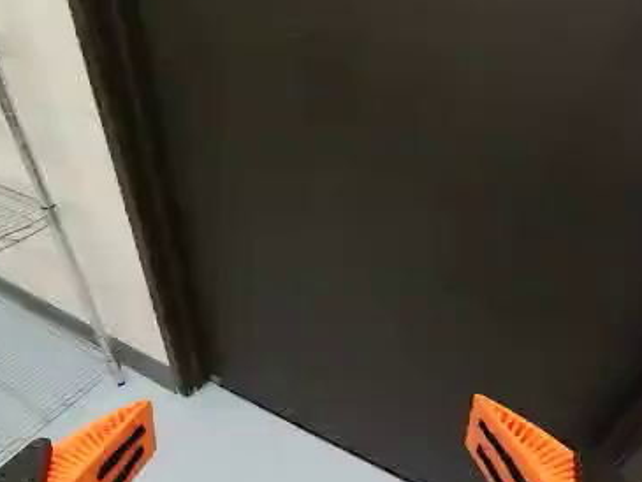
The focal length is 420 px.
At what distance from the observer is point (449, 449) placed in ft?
2.691

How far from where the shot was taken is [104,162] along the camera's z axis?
81.5cm

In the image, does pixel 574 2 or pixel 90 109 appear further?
pixel 90 109

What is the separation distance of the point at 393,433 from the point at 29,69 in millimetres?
1005

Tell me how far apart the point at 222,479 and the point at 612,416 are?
31.37 inches

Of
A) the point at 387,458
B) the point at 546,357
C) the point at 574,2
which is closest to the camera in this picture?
the point at 574,2

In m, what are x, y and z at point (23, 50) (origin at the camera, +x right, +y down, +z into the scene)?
(-0.516, -0.327, 0.767)

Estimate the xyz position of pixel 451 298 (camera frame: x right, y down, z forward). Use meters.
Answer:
(0.205, 0.092, 0.663)

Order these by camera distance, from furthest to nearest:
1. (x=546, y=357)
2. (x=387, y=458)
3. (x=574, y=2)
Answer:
(x=387, y=458) > (x=546, y=357) > (x=574, y=2)

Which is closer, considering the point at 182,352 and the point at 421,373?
the point at 421,373

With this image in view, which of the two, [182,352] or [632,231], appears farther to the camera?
[182,352]

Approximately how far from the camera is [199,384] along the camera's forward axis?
117.2cm

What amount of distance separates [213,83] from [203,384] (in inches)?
32.80

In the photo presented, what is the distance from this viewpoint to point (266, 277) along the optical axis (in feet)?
2.785

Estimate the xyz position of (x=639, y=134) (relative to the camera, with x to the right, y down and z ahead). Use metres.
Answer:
(0.331, -0.107, 0.474)

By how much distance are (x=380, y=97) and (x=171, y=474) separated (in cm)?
90.9

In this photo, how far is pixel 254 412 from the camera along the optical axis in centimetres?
109.2

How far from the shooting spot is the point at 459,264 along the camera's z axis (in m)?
0.633

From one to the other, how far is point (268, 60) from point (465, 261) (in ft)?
1.321

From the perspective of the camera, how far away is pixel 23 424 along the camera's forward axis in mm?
985

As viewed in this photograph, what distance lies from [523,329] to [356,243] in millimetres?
287

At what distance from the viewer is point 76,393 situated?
1.094 metres

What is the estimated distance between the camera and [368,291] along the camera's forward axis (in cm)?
73.7
